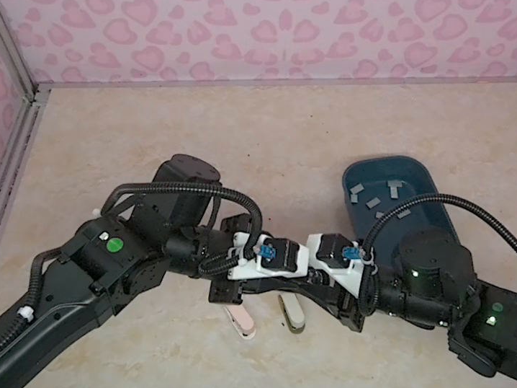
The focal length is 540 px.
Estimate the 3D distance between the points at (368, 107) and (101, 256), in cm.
80.4
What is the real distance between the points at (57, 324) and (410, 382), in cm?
59.3
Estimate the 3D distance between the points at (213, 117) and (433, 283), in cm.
70.3
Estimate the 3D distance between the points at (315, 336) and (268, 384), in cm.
10.6
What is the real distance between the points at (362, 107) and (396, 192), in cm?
22.9
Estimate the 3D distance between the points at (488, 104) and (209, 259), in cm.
85.6
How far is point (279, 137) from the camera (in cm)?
114.3
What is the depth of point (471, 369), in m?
0.574
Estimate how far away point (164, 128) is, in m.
1.159
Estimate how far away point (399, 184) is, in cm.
105.0
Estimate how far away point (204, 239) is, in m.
0.596
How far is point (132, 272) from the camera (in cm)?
50.5
